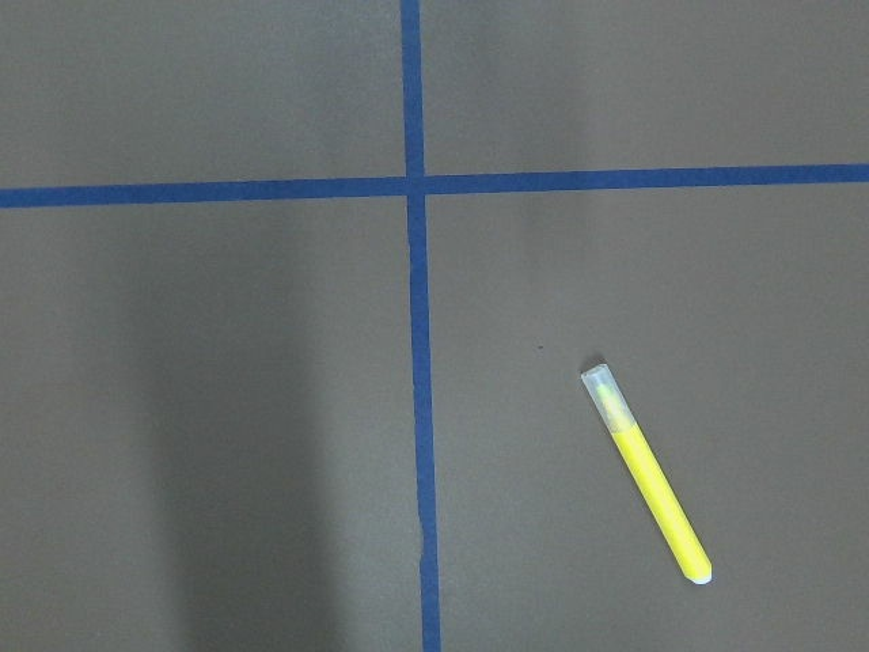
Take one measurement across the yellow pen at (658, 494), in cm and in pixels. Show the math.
Physical size ≈ 13.7 cm
Edge pixels: (592, 368), (705, 583)
Apparent size = √((705 − 592)² + (583 − 368)²) = 243 px
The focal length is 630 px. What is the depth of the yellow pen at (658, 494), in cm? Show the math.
Distance = focal length × physical size / apparent size = 630 × 13.7 / 243 = 35.5 cm
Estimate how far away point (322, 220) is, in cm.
33.5
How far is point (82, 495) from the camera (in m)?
0.34
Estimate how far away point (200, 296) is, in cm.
33.5
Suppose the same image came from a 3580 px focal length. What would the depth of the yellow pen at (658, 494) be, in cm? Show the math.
Distance = focal length × physical size / apparent size = 3580 × 13.7 / 243 = 201.8 cm
